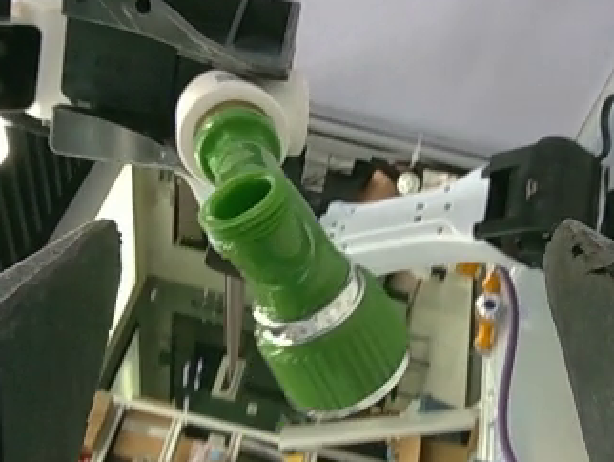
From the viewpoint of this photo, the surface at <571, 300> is 136 millimetres away.
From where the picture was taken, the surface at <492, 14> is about 766 millimetres away.
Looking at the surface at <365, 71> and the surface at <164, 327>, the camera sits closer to the surface at <365, 71>.
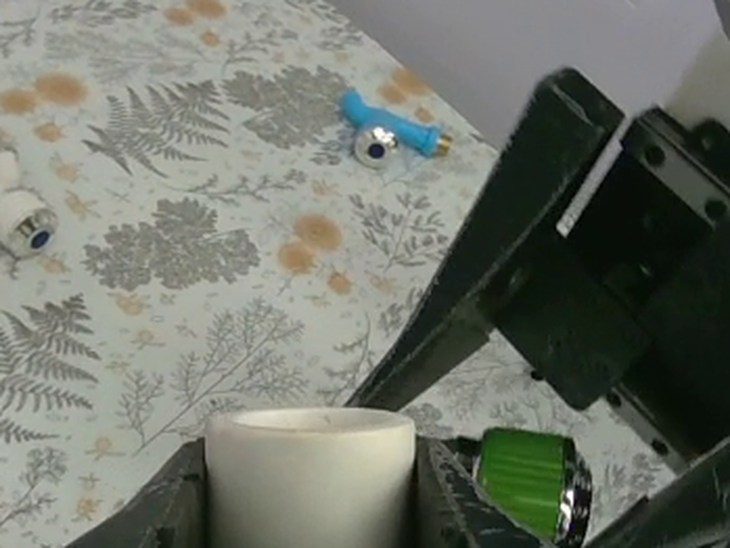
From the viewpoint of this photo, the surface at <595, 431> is 636 millimetres away.
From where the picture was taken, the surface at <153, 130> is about 676 millimetres away.
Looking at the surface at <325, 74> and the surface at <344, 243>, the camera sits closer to the surface at <344, 243>.
